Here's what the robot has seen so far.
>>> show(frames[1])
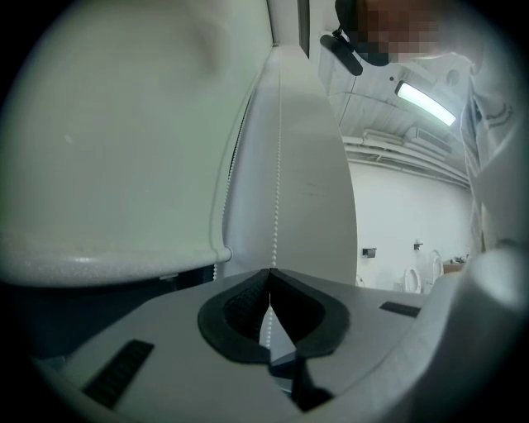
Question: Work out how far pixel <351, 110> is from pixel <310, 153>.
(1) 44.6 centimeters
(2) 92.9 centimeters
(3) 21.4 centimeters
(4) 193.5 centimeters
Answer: (4)

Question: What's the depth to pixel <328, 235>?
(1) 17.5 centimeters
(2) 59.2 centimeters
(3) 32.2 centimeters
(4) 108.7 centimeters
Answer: (1)

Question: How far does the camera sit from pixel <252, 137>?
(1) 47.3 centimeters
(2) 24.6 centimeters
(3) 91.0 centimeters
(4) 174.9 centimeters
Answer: (2)

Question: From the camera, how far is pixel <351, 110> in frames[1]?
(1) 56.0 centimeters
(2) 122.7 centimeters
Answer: (2)

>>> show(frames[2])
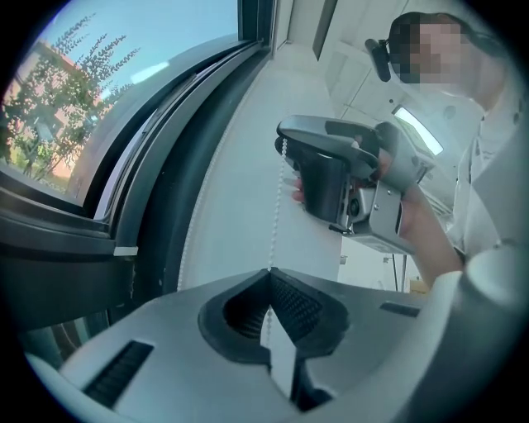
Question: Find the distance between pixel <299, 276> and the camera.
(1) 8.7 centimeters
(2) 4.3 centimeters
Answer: (1)

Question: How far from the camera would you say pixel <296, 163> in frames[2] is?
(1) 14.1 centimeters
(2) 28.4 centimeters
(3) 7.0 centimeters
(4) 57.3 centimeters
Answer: (1)

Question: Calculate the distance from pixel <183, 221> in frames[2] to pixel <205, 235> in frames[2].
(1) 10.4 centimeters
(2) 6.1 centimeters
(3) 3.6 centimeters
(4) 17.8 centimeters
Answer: (3)

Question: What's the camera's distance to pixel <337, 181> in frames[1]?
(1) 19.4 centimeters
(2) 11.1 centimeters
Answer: (1)

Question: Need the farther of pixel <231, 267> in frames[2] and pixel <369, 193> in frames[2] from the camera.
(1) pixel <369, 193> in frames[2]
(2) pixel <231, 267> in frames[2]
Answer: (2)

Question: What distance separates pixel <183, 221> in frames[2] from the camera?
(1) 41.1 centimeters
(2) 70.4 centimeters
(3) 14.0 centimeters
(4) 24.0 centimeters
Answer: (3)

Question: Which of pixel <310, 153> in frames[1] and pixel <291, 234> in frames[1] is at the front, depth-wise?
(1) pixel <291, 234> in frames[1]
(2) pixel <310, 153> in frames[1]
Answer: (1)

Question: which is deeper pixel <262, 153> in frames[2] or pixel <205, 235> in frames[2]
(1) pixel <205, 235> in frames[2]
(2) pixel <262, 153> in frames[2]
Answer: (2)

